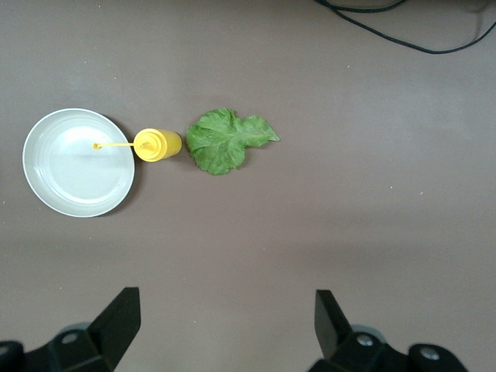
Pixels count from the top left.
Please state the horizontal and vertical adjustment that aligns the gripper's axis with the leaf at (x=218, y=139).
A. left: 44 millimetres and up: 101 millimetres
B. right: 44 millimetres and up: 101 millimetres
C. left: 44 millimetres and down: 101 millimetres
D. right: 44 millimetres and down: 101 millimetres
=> A
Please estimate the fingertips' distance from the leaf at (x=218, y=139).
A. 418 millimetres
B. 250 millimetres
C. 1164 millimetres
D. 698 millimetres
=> A
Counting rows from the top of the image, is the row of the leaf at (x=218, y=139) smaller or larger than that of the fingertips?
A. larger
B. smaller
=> B
